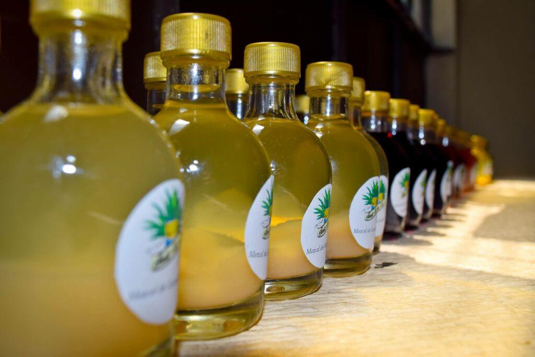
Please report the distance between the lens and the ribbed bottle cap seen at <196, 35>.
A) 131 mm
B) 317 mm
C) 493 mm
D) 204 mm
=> B
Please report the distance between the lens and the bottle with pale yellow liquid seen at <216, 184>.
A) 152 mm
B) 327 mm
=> B
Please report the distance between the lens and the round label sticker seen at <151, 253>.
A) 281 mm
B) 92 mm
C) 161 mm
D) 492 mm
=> A
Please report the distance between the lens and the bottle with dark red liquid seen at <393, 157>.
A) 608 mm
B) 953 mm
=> A
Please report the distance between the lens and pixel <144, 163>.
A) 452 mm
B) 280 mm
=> B
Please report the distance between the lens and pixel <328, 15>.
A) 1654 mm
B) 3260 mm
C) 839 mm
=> C
